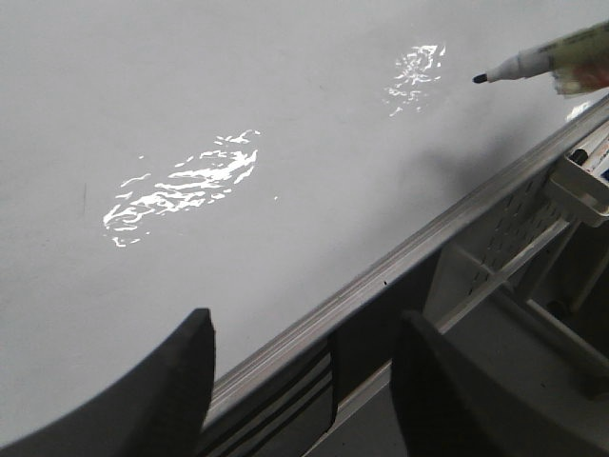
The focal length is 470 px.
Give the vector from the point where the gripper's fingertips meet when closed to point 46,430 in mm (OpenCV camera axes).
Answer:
(-35, -3, -52)

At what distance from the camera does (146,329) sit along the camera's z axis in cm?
25.4

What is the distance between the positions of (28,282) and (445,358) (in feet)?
0.692

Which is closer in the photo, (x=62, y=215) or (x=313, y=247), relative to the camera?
(x=62, y=215)

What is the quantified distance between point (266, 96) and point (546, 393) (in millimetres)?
1120

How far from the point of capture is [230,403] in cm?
27.4

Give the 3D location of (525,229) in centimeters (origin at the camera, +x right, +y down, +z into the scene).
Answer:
(33.8, 3.1, 72.4)

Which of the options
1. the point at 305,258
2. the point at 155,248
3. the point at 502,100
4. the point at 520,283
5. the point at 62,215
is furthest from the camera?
the point at 520,283

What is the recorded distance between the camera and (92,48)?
23.4 centimetres

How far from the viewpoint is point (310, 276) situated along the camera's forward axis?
0.299 metres

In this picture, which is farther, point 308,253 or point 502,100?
point 502,100

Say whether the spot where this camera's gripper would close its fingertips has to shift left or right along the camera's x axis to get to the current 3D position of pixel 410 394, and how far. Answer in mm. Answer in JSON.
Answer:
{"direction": "right", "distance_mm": 22}

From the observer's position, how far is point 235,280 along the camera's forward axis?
276mm

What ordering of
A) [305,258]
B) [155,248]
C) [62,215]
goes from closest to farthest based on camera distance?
[62,215] < [155,248] < [305,258]

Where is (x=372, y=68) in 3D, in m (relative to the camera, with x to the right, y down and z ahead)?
(0.045, -0.094, 0.313)

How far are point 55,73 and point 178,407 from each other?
0.656 feet

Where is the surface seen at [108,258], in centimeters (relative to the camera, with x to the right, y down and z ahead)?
(-10.1, 2.5, 24.3)

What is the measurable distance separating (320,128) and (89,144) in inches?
5.24

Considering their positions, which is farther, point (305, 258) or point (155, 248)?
point (305, 258)

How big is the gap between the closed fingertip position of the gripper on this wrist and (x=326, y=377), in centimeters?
38.8

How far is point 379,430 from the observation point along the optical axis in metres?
1.051

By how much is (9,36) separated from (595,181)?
594mm

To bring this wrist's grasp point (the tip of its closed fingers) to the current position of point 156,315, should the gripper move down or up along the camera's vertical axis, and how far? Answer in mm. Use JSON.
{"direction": "down", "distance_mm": 25}

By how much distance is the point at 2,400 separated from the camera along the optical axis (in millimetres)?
225

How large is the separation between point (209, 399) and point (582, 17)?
1.469 feet

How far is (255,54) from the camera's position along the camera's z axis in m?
0.274

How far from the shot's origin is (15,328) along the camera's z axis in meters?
0.226
